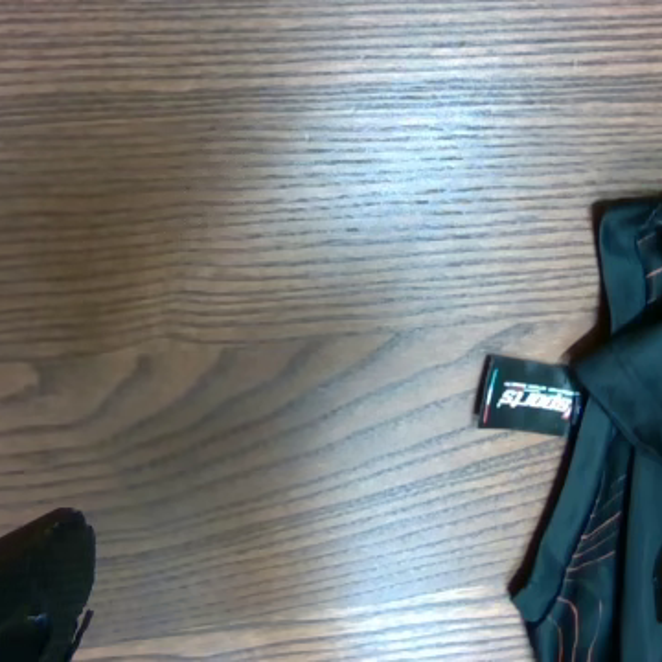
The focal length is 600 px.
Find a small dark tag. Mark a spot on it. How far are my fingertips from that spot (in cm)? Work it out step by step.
Where the fingertips would meet: at (372, 544), depth ~ 9.5 cm
Small dark tag: at (530, 401), depth ~ 24.5 cm
Forward = object depth - fingertip depth = 24.5 - 9.5 = 15.0 cm
Right of the fingertips ~ 6.3 cm
Down from the fingertips ~ -0.6 cm
Straight-line distance = sqrt(forward**2 + right**2 + down**2) = sqrt(15.0**2 + 6.3**2 + (-0.6)**2) = 16.3 cm
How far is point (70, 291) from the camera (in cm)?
21.0
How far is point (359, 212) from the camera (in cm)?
21.8
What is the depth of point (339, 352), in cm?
22.9
